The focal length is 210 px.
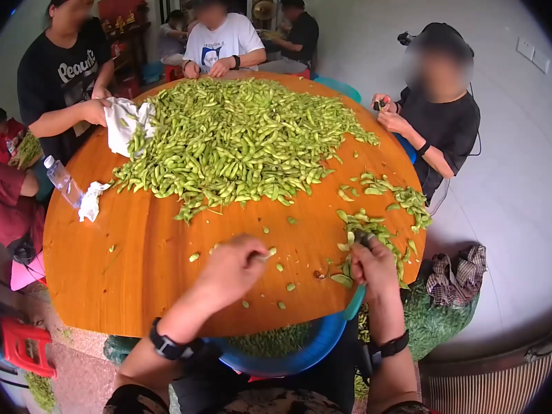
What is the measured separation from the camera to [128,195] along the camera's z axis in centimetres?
45.0

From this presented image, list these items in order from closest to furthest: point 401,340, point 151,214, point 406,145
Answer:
point 401,340 → point 151,214 → point 406,145

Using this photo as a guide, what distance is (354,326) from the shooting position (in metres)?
0.480

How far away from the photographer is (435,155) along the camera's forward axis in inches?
24.36

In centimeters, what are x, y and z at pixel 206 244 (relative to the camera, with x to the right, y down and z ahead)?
(-13.6, 7.4, 39.7)

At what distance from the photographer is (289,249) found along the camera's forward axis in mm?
409

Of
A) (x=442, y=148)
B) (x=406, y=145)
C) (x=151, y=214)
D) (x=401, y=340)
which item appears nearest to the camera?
(x=401, y=340)

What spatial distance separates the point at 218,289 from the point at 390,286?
0.832ft

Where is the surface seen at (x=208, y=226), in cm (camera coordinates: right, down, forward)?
(-14.1, 4.0, 42.5)

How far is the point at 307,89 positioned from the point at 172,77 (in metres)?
2.625

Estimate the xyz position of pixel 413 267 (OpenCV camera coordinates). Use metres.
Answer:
(0.316, 0.140, 0.400)

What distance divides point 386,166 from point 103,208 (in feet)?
2.684

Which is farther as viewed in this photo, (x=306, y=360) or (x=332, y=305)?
(x=306, y=360)

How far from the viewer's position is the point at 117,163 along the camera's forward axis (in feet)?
1.747

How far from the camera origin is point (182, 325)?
0.717 ft

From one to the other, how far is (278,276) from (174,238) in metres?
0.225

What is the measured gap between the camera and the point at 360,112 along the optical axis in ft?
2.507

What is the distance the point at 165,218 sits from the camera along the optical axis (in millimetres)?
426

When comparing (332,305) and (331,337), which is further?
(331,337)

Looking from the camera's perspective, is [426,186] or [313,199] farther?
[426,186]

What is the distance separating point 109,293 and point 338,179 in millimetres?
598

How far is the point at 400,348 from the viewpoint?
0.243 metres

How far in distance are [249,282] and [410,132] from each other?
0.747m
